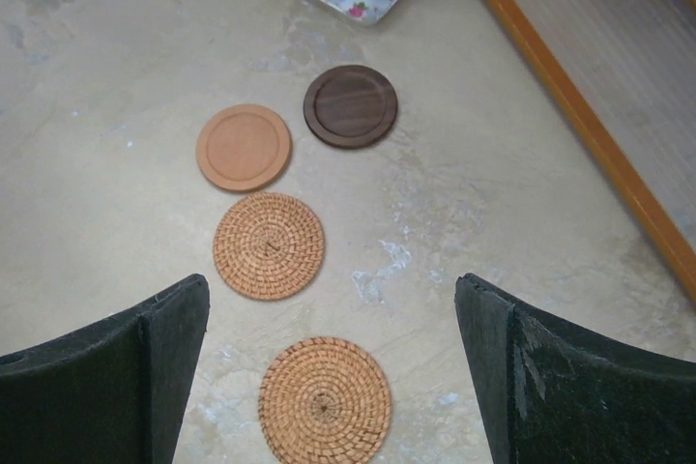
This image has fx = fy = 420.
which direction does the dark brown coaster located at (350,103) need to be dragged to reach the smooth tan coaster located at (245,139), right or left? left
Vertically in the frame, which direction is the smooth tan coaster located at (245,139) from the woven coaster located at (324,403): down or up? up
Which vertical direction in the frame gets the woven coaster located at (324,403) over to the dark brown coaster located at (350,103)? up
